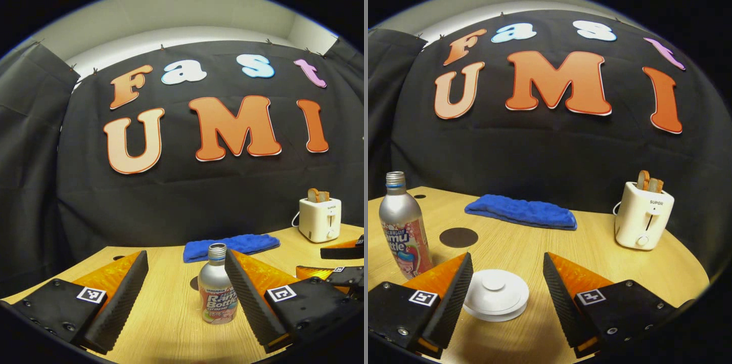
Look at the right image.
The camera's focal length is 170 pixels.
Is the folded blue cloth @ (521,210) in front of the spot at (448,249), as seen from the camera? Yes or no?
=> No
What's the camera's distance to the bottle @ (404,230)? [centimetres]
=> 12.1 centimetres
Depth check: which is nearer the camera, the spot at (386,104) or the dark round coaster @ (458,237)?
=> The dark round coaster @ (458,237)
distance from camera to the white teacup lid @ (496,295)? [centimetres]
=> 12.8 centimetres
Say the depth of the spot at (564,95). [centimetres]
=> 48.5 centimetres
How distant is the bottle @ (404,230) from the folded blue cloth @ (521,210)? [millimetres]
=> 385 millimetres
